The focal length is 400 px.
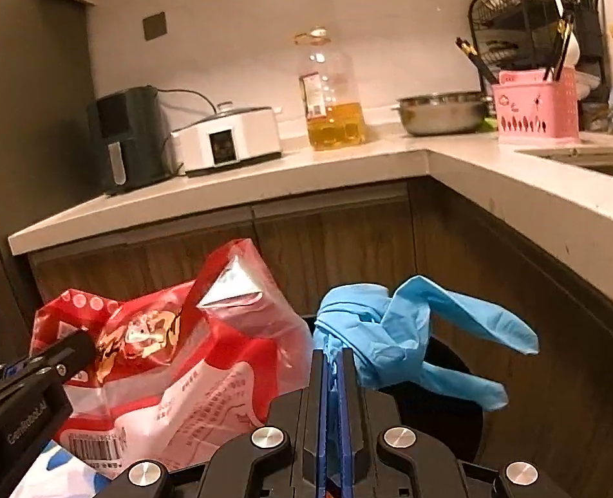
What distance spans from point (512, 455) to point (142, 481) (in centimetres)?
52.6

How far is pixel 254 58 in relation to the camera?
1159 mm

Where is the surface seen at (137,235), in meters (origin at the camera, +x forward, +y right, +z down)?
(0.772, -0.356, -0.031)

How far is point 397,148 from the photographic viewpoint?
0.709 m

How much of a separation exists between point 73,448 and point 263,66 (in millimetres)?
1229

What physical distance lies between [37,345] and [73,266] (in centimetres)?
76.5

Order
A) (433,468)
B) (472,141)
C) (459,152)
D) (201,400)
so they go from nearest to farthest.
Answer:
(433,468) < (201,400) < (459,152) < (472,141)

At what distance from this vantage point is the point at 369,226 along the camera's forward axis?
736 millimetres

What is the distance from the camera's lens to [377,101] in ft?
3.864

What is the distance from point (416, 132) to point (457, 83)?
316 mm

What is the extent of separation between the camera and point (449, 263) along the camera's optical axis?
2.323 ft

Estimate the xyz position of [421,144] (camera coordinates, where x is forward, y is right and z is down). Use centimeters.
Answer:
(76.6, 23.4, -21.8)

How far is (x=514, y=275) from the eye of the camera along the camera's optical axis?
403 millimetres

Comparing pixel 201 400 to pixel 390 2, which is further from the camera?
pixel 390 2

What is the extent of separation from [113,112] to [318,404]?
3.844ft

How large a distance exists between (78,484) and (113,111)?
1.040 metres

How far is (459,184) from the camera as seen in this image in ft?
1.585

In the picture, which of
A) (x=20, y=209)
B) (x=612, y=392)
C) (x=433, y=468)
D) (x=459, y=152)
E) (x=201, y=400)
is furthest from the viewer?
(x=20, y=209)

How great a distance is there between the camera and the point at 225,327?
129 millimetres

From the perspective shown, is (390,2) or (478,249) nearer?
(478,249)

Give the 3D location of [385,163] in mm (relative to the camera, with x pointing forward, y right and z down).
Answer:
(675, 138, -152)

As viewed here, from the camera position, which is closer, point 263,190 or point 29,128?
point 263,190

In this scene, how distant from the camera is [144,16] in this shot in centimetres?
112.4
